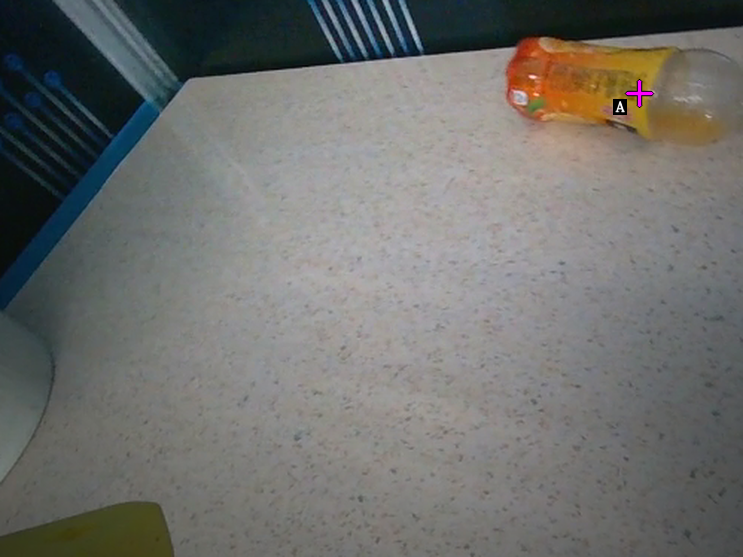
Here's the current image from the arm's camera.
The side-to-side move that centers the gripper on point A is 13.0 cm right.
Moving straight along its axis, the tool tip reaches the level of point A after 35.9 cm.
